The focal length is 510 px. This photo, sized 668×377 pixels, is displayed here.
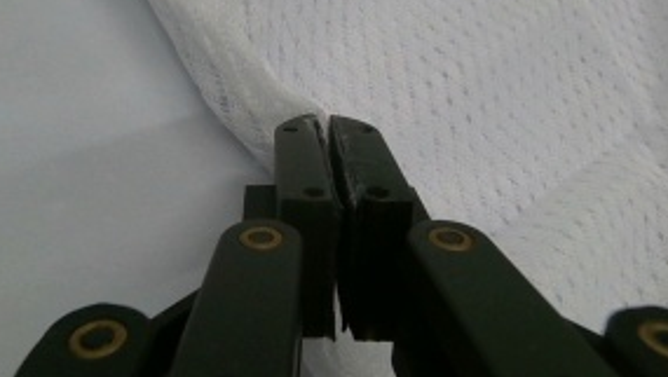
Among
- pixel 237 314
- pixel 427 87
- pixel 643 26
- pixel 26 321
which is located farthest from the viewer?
pixel 643 26

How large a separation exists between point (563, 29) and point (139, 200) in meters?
0.176

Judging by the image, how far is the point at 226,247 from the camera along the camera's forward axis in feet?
0.243

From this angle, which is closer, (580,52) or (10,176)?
(10,176)

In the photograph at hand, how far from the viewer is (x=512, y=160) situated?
18.9 centimetres

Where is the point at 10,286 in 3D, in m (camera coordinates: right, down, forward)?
(-0.071, 0.022, 0.106)

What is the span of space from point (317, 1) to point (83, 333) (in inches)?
5.20

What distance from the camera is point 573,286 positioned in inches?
7.25

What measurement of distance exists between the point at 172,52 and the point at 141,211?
41mm

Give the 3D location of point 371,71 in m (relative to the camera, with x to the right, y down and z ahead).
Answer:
(0.012, -0.039, 0.169)

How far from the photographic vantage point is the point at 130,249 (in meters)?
0.119

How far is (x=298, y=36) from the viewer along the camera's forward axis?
0.518 feet

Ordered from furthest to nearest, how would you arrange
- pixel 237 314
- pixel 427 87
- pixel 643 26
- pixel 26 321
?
1. pixel 643 26
2. pixel 427 87
3. pixel 26 321
4. pixel 237 314

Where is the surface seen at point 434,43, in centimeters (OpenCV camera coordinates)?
(3.5, -5.1, 18.2)

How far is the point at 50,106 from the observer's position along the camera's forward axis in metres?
0.115

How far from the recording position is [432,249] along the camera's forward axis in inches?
3.00

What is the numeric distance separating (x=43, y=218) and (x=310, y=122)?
0.066 metres

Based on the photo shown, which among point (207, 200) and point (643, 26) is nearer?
point (207, 200)

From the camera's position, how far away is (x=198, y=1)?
0.132 metres

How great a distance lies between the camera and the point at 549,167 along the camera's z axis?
0.645ft

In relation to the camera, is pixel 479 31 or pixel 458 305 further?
pixel 479 31

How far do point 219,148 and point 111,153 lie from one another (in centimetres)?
2.7

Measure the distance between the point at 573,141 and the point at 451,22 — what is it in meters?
0.066
